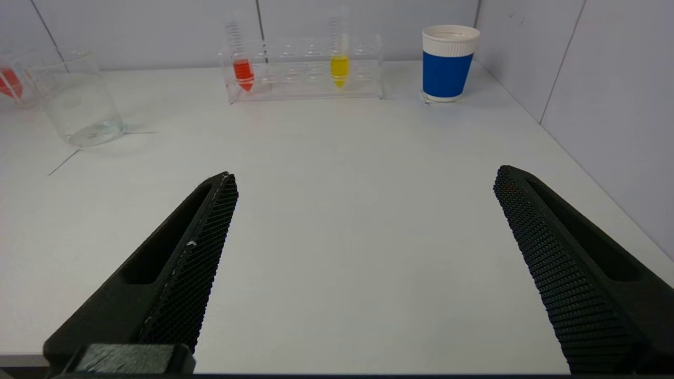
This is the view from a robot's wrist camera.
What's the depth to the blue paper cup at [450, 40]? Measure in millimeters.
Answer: approximately 440 millimeters
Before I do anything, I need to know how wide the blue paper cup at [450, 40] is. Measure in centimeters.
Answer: approximately 6.3 centimeters
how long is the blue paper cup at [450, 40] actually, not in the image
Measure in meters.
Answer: approximately 0.107 meters
